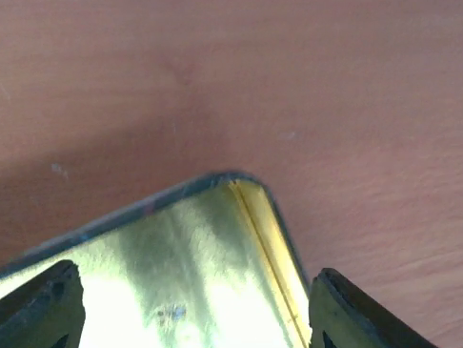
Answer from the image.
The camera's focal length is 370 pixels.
(1) to reach the shiny gold tin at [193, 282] the gripper should move how much each direction in its frame
[centimetres]
Solution: left by 0.3 cm; down by 5.3 cm; forward by 4.8 cm
